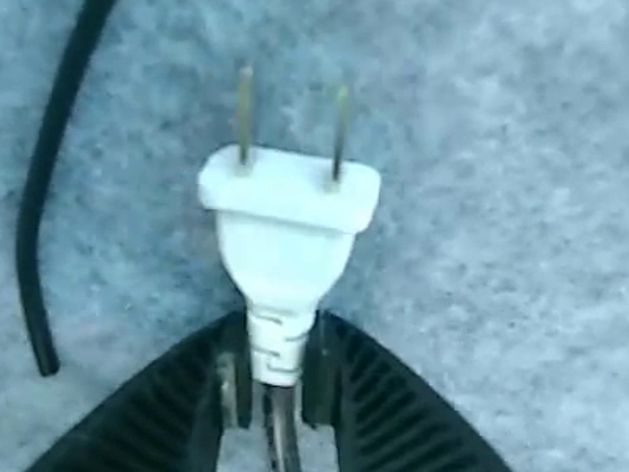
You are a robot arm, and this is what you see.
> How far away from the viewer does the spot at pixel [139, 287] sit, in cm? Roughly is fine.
11cm
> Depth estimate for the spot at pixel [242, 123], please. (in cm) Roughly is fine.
10cm
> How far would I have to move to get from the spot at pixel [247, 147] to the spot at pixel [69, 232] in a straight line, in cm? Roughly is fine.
3cm
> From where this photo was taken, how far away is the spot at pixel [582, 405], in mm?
122mm
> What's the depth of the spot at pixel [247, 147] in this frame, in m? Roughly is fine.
0.10m
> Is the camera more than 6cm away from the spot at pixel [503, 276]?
yep
